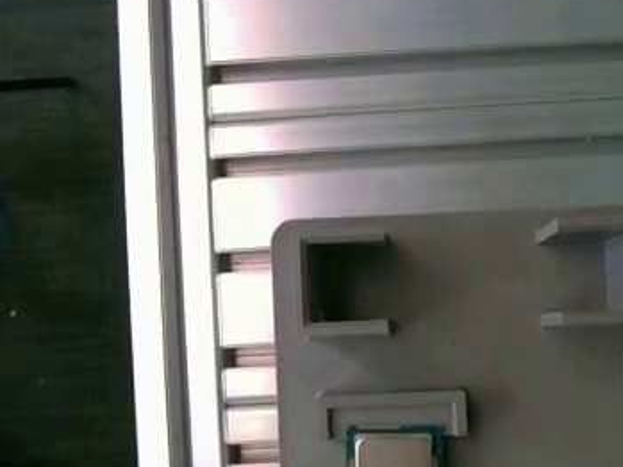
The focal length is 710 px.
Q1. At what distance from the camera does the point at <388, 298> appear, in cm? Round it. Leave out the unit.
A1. 29

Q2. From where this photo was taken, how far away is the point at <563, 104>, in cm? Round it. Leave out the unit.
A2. 29

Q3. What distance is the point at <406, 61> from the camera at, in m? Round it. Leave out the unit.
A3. 0.30

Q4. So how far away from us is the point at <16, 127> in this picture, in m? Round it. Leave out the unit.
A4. 1.28

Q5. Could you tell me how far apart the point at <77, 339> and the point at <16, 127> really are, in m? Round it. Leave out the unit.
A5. 0.38

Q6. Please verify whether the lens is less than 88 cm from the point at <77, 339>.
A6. no

